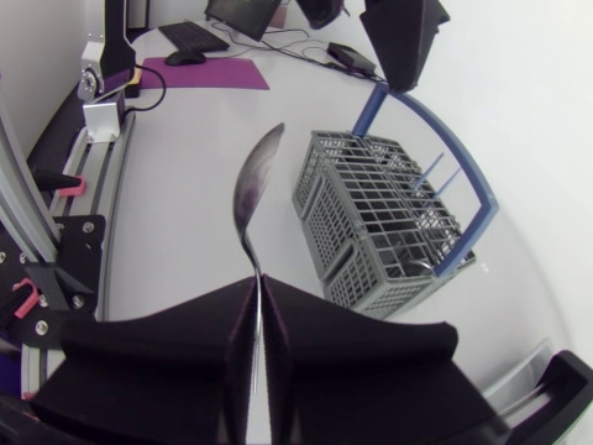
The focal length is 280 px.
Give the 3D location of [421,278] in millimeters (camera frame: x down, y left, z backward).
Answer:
(51, -115, -235)

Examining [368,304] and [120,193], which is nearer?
[368,304]

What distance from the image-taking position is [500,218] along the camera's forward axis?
606 millimetres

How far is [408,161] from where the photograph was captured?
0.365 m

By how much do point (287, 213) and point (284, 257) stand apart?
7.7cm

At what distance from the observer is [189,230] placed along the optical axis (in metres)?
0.344

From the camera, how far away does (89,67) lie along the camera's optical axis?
26.1 centimetres

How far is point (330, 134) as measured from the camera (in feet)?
1.152

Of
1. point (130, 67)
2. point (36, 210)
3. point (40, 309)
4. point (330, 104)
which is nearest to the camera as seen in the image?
point (36, 210)

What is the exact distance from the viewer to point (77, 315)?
0.626 feet

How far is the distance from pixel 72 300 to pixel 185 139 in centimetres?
34.9

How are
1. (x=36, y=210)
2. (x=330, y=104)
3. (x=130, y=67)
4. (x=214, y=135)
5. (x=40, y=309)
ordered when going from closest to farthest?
(x=36, y=210) < (x=40, y=309) < (x=130, y=67) < (x=214, y=135) < (x=330, y=104)

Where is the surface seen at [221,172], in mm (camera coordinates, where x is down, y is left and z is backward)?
(-79, 117, -427)

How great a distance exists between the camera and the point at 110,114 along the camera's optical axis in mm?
333

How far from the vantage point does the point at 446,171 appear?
0.659 meters

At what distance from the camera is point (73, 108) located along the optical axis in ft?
4.918

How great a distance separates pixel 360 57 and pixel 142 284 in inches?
45.25

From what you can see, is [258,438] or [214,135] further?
[214,135]

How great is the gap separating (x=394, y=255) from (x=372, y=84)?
92.8 cm

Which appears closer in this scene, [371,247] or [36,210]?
[36,210]

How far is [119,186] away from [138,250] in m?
0.108

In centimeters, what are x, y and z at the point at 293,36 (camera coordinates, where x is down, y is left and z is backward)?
(-95.4, -1.0, -122.3)

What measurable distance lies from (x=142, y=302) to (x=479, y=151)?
0.898 m
